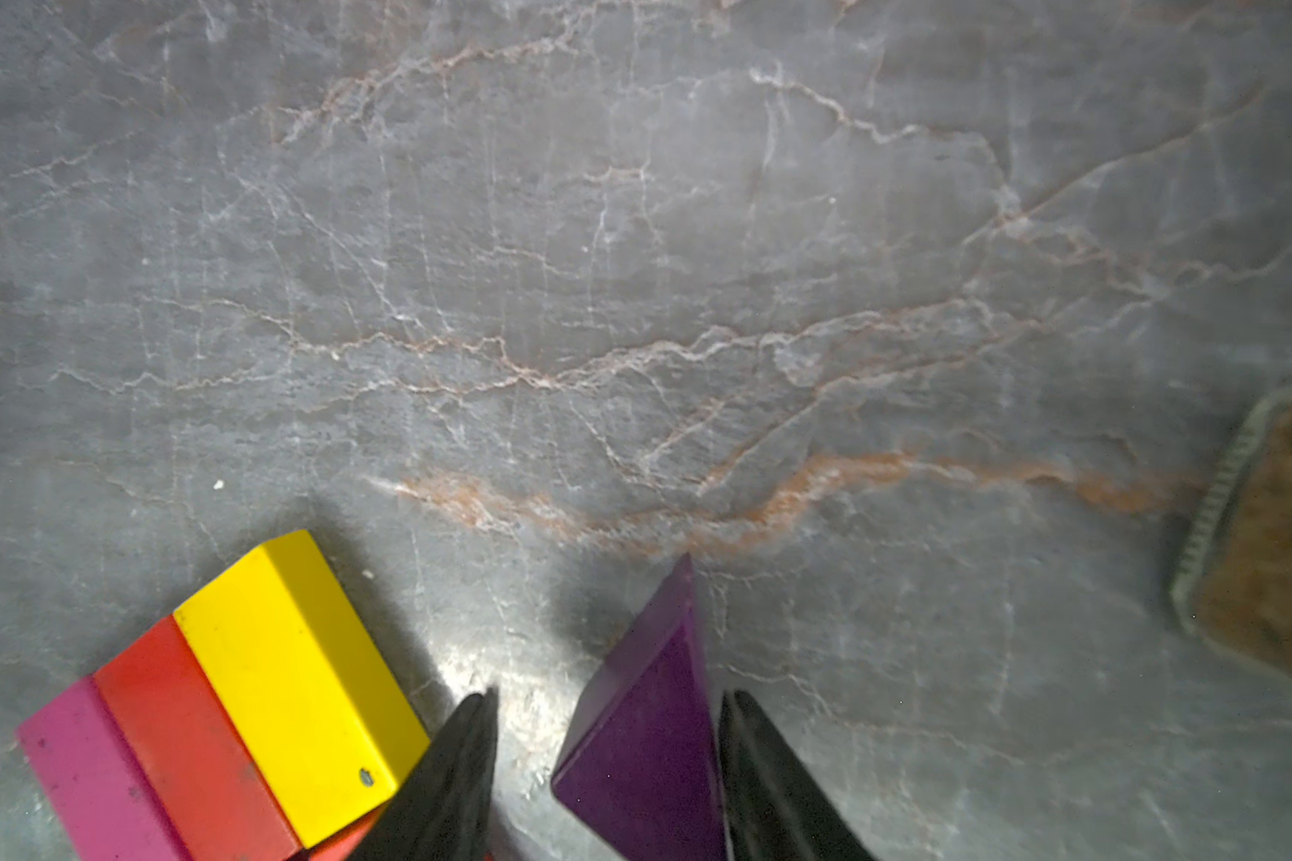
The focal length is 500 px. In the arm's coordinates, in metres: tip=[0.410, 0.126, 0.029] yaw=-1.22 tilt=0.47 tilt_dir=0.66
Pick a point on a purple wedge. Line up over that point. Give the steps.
Purple wedge: pixel (650, 759)
Going straight down, the gripper lands at: (610, 717)
Gap right in the image ≈ 0.009 m
Gap up in the image ≈ 0.000 m
Image right, in the arm's axes = (cos(yaw), sin(yaw)) = (cos(-1.22), sin(-1.22)) = (0.344, -0.939)
Image up, in the arm's axes = (-sin(yaw), cos(yaw)) = (0.939, 0.344)
Move = gap right · image right + gap up · image up = 0.009 · (0.344, -0.939) + 0.000 · (0.939, 0.344) = (0.003, -0.008) m
New position = tip + move = (0.410, 0.126) + (0.003, -0.008) = (0.413, 0.118) m
Distance to move = √(0.003² + (-0.008)²) = 0.009 m
Lined up before moving (within 0.02 m)? 0.009 < 0.02, so yes
